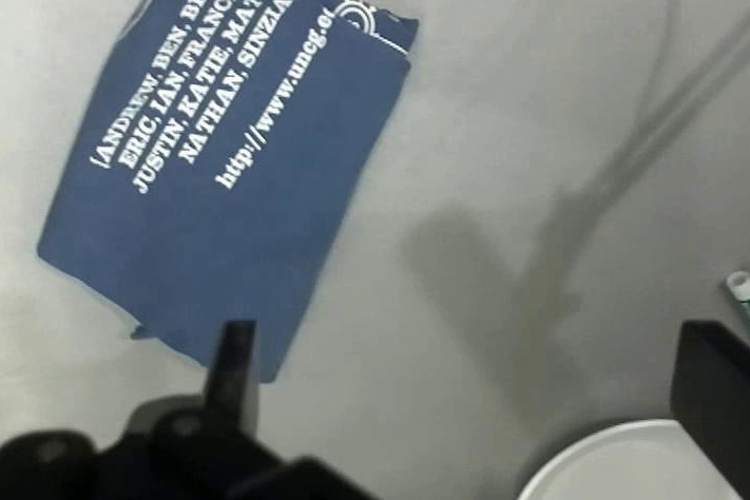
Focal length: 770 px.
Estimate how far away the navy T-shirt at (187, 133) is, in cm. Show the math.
Physical span: about 17.1 cm
Edges: (93, 93), (346, 202)
Span in the image = sqrt((346 - 93)^2 + (202 - 93)^2) = 275 px
Depth = focal length * physical span / span in the image = 770 * 17.1 / 275 = 47.9 cm
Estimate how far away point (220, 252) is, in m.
0.505
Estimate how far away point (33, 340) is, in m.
0.551
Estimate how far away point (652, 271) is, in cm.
61.6
